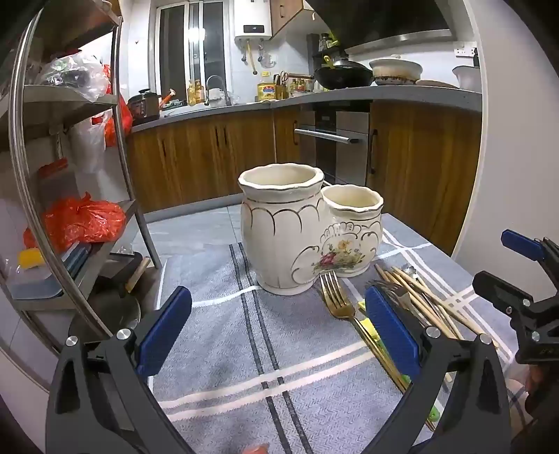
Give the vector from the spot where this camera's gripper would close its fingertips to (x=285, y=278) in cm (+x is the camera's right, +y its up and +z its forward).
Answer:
(1.0, -1.6, 9.0)

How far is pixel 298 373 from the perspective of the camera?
6.17 inches

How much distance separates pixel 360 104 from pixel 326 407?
0.794 meters

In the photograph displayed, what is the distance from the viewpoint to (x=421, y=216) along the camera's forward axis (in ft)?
1.584

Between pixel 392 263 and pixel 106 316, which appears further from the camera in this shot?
pixel 106 316

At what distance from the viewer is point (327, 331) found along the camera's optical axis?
0.194m

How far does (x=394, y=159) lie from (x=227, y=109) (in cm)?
123.6

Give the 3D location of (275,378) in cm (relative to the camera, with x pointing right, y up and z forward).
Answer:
(-0.1, -12.8, 15.4)

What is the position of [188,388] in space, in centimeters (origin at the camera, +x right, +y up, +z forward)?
(-7.8, -14.1, 13.9)

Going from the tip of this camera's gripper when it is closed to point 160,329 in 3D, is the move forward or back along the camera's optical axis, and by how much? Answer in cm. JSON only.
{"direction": "back", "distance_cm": 5.8}

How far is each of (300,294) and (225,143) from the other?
1.456 meters

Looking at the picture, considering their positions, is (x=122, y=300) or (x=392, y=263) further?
(x=122, y=300)

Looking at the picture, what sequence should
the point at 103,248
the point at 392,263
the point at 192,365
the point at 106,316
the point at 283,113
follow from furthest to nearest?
the point at 283,113 → the point at 106,316 → the point at 103,248 → the point at 392,263 → the point at 192,365

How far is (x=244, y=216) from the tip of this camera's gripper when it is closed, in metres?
0.096

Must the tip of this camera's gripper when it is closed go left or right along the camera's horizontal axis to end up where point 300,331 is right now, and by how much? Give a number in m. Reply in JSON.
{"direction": "right", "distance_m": 0.024}

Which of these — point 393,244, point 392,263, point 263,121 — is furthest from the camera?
point 263,121

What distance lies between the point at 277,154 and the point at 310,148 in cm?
58.3

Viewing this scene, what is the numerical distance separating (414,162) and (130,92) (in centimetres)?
211.7

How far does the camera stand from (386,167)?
1.891 ft

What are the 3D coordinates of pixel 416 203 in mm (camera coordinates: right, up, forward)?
(380, 71, 491)

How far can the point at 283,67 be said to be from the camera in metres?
1.597

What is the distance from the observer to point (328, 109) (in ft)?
2.581

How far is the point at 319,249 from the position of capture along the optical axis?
0.685 ft

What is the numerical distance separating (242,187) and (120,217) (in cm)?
56.2

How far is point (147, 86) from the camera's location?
4.352 ft

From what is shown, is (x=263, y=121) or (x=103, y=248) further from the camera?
(x=263, y=121)

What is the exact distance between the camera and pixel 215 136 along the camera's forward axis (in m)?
1.407
